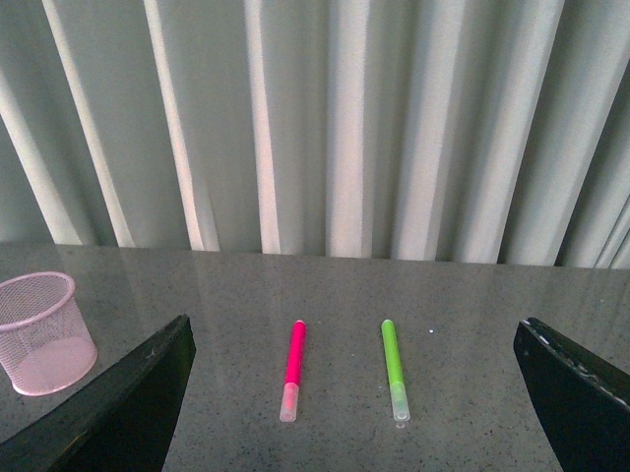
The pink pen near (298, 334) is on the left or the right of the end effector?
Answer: Left, as far as I can tell.
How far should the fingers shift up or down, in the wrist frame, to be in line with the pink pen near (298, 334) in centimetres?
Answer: Around 26.4cm down, I think.
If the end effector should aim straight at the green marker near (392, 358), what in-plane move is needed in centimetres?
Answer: Move 7.7cm to the right and 26.4cm down to align with the green marker near (392, 358).
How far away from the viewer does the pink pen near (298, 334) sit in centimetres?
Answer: I'd say 47.1cm.
